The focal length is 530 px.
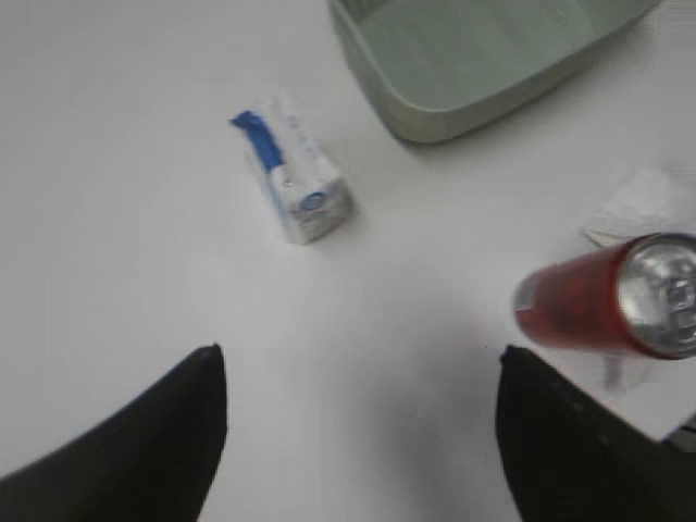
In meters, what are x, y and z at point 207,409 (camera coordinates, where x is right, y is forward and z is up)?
(-0.029, 0.106, -0.032)

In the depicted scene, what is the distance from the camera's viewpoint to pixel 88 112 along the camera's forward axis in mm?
399

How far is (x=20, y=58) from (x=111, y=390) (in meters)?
0.261

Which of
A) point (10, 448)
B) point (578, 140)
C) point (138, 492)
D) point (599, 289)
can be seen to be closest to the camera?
point (138, 492)

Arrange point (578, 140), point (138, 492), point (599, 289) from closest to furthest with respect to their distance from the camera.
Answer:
1. point (138, 492)
2. point (599, 289)
3. point (578, 140)

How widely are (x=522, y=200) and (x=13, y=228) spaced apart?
36.4 cm

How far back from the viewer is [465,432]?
0.362 meters

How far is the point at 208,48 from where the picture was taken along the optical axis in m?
0.412

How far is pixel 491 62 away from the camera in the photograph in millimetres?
414

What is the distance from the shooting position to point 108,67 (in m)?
0.407

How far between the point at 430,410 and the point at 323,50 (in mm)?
277

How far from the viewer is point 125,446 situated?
0.258 ft

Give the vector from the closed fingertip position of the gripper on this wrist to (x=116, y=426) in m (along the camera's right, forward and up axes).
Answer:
(-0.039, -0.036, 0.004)

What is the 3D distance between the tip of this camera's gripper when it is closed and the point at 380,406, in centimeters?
25.5

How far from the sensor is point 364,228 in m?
0.384

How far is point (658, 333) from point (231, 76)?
33.0 centimetres

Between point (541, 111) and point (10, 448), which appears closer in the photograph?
point (10, 448)

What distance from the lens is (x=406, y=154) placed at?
0.396 m

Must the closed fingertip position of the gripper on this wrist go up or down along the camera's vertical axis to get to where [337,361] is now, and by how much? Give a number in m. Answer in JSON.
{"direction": "down", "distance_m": 0.047}

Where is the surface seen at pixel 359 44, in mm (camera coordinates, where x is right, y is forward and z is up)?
(5, 318, 120)

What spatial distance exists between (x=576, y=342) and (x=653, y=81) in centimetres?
24.5

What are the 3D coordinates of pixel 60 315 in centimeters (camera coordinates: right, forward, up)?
(-19.9, 36.9, -4.8)

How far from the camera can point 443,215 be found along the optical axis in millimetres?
387

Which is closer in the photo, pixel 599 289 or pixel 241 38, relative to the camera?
pixel 599 289

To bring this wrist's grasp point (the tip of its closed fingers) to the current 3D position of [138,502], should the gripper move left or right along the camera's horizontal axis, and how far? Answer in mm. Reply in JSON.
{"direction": "left", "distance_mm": 33}

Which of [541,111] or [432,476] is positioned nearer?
[432,476]

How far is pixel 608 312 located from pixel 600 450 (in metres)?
0.180
